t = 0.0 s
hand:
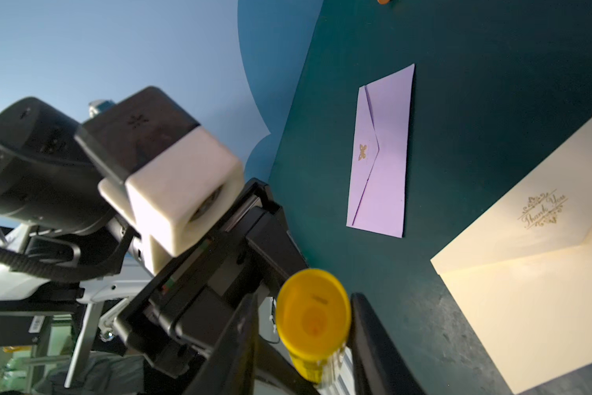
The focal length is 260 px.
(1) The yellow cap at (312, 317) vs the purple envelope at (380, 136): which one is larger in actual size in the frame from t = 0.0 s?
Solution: the purple envelope
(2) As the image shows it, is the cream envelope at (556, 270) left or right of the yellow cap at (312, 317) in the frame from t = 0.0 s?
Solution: right
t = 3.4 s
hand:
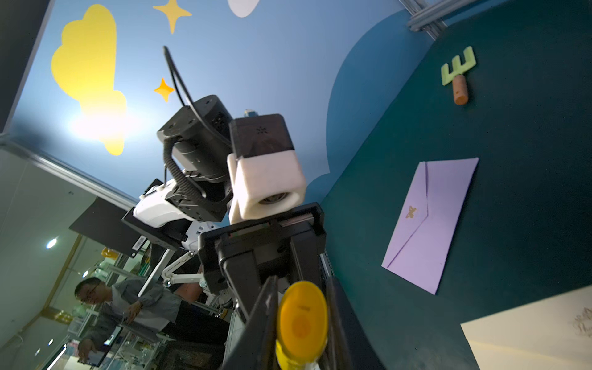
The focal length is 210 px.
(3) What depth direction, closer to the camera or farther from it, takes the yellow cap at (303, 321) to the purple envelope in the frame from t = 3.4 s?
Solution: farther
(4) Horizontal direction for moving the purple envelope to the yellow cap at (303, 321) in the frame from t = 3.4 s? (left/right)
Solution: left
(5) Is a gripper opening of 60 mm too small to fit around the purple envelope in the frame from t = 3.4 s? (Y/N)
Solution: Y
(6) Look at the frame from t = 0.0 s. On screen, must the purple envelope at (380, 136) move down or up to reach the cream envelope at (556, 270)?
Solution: down
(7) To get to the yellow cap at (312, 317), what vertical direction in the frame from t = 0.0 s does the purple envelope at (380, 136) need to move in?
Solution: down
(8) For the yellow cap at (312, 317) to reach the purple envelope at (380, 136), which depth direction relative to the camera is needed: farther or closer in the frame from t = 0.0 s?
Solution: farther
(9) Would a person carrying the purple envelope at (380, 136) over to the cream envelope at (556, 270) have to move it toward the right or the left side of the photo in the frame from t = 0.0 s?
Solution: right
